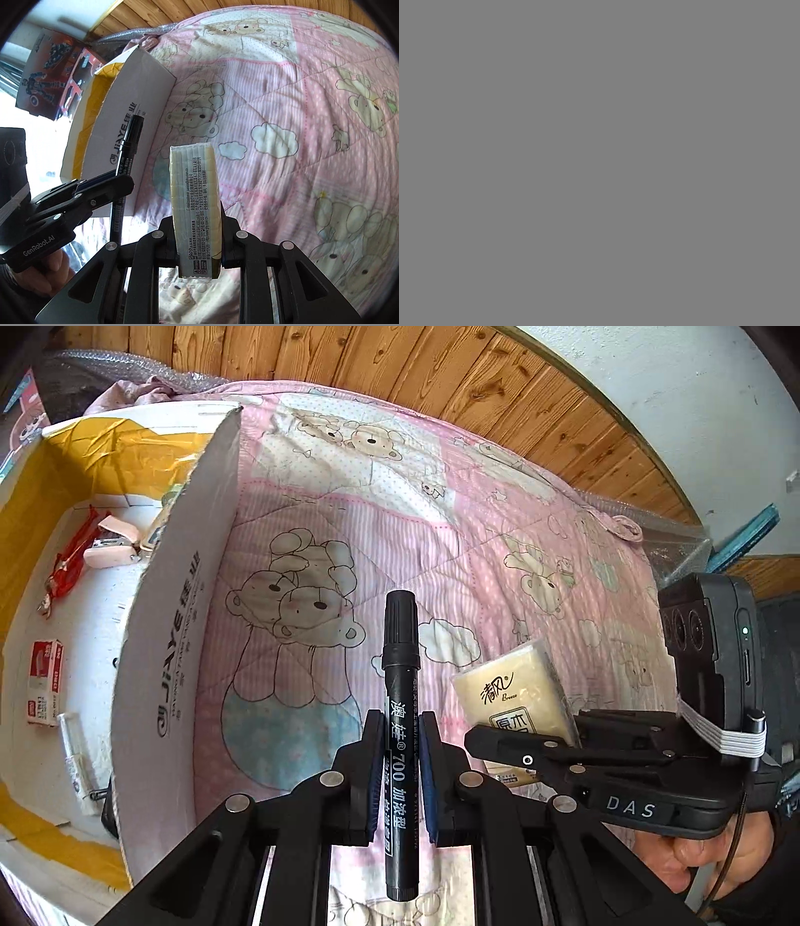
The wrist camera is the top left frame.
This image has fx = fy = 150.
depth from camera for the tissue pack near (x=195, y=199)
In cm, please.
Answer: The camera is 7.4 cm from the tissue pack near (x=195, y=199).
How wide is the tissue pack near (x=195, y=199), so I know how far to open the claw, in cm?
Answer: 2.5 cm wide.
